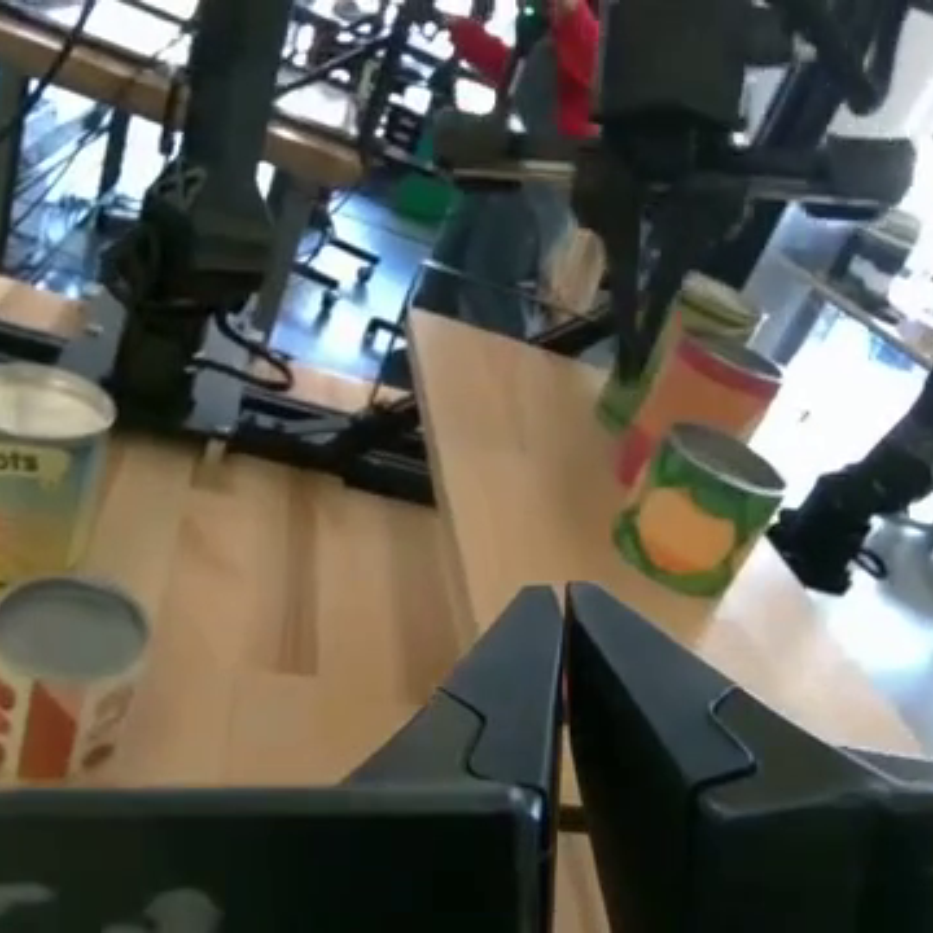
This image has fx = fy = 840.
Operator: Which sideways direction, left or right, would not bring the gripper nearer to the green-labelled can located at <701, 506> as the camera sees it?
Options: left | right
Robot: left
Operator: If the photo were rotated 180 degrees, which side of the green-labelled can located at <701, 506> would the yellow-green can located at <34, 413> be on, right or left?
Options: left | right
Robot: right
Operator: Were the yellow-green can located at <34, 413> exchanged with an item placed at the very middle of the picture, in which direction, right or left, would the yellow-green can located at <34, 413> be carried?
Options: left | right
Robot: right
